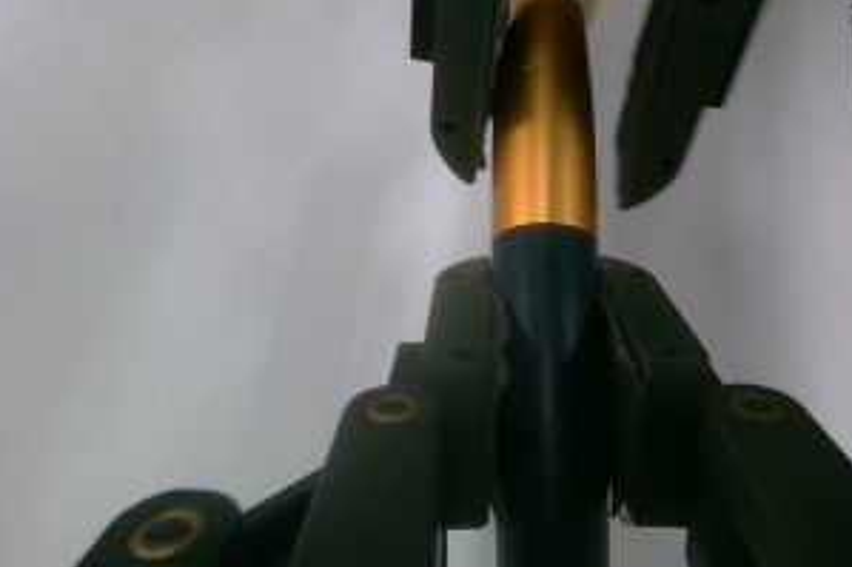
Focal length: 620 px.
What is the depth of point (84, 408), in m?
0.148
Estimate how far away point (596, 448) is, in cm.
7.9
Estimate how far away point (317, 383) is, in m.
0.157
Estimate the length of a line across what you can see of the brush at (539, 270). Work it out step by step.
Actual span ≈ 1.4 cm
Edges: (494, 270), (596, 271)
Span in pixels = √((596 − 494)² + (271 − 270)²) = 102 px
